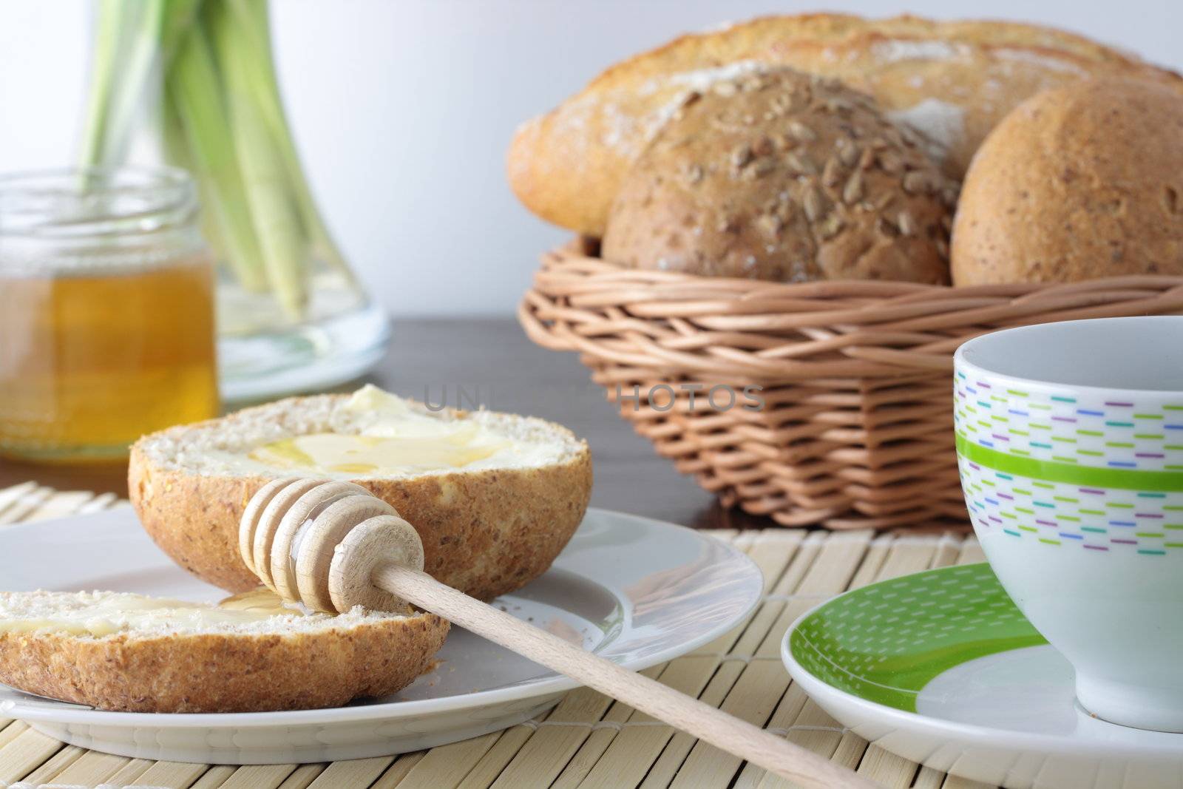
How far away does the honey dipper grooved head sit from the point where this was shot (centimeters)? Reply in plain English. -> The z-distance from the camera to the honey dipper grooved head is 41.0 cm.
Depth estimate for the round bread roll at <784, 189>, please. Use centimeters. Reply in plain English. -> As far as I can tell, the round bread roll at <784, 189> is 56.6 cm from the camera.
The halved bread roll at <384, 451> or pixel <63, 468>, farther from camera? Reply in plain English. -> When the halved bread roll at <384, 451> and pixel <63, 468> are compared by camera distance, the farther is pixel <63, 468>.
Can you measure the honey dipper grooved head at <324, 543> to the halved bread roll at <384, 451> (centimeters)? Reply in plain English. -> The actual distance between the honey dipper grooved head at <324, 543> and the halved bread roll at <384, 451> is close to 6.5 cm.
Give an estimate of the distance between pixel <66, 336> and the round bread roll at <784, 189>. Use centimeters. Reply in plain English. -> The distance of pixel <66, 336> from the round bread roll at <784, 189> is about 21.7 cm.
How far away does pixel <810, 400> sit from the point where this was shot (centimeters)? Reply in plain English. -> As far as I can tell, pixel <810, 400> is 54.9 cm from the camera.
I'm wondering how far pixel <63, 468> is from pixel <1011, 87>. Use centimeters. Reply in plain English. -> From pixel <1011, 87> to pixel <63, 468> it is 30.5 cm.
